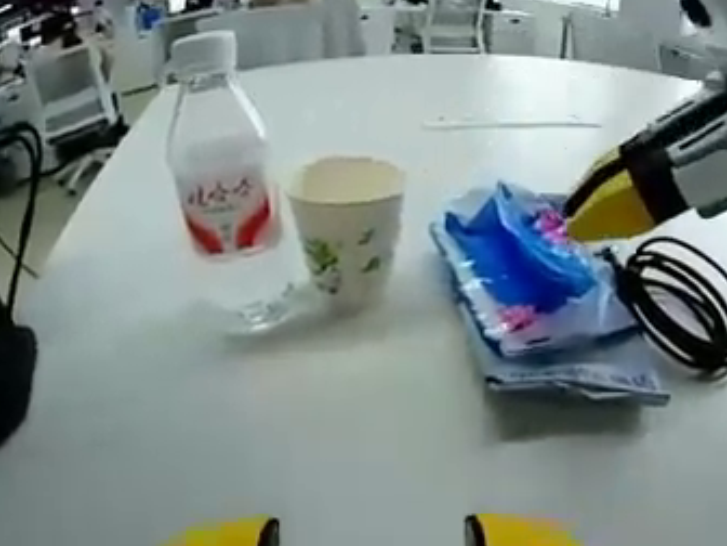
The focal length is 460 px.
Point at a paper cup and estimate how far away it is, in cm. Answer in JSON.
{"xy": [338, 219], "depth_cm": 24.2}
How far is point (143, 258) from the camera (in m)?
0.351
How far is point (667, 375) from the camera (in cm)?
24.1
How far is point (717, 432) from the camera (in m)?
0.207
